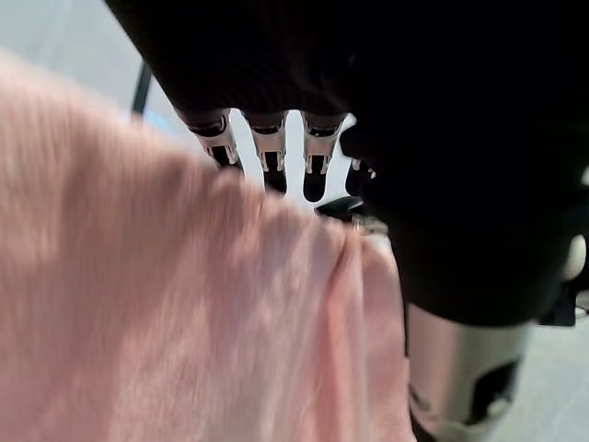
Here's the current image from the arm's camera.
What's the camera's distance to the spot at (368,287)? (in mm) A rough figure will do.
208
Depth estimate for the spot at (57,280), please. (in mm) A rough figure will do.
114
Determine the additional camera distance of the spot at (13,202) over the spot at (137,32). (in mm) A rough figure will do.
36
